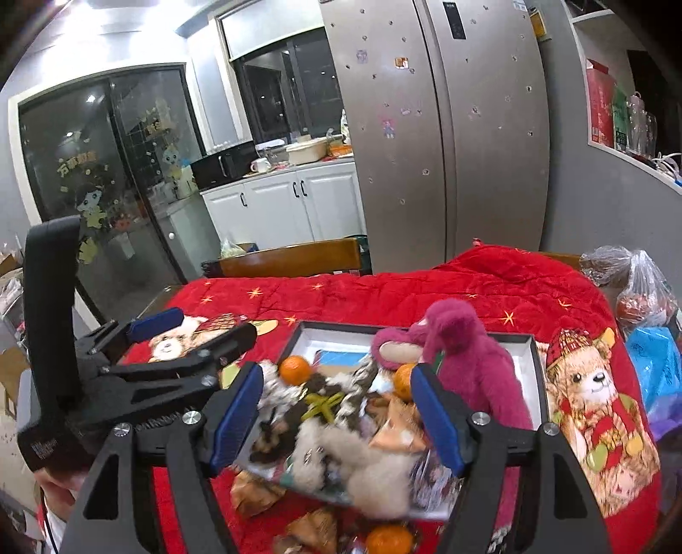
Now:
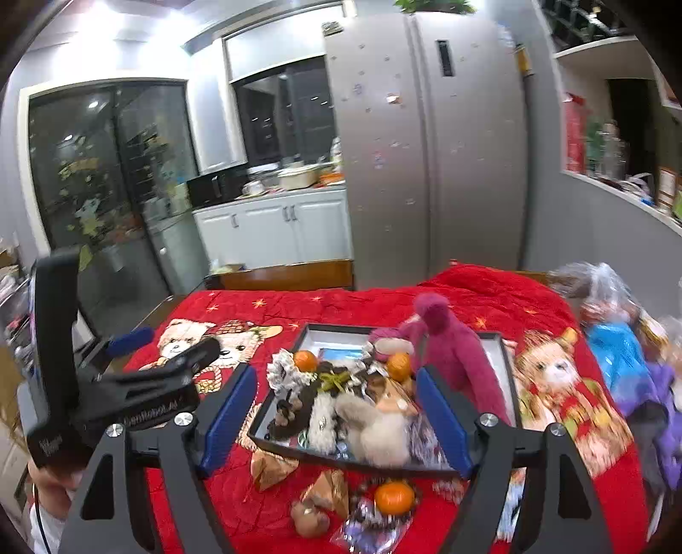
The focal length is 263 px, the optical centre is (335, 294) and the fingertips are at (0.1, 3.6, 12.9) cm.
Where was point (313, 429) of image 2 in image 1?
[297, 462]
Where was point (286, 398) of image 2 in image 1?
[269, 419]
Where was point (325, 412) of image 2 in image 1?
[311, 443]
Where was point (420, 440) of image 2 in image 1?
[426, 482]
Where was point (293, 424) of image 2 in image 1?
[278, 450]
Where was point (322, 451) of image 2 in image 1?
[306, 487]
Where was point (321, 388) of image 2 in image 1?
[307, 414]
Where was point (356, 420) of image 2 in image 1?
[346, 459]
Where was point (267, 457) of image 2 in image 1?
[248, 487]
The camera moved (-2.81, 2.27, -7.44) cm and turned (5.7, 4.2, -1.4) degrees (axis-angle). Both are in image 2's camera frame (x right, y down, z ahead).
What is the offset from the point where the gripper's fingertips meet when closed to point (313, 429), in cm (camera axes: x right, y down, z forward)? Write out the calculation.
Match in image 1: (297, 462)
Lens distortion: too large to triangulate
Depth by eye ≈ 25.0 cm
Right of the camera ≈ -2.4 cm
Down from the camera ≈ 14.3 cm
From the fingertips = (right, down, depth) − fingertips = (-2.4, 14.3, 25.0) − (0.1, 3.6, 12.9) = (-2.5, 10.7, 12.1) cm
Between the fingers? no
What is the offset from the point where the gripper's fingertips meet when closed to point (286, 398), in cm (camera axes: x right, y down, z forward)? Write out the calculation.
Match in image 1: (269, 419)
Lens distortion: too large to triangulate
Depth by eye ≈ 29.6 cm
Right of the camera ≈ -5.9 cm
Down from the camera ≈ 12.6 cm
From the fingertips = (right, down, depth) − fingertips = (-5.9, 12.6, 29.6) − (0.1, 3.6, 12.9) = (-6.0, 9.0, 16.7) cm
Between the fingers? no
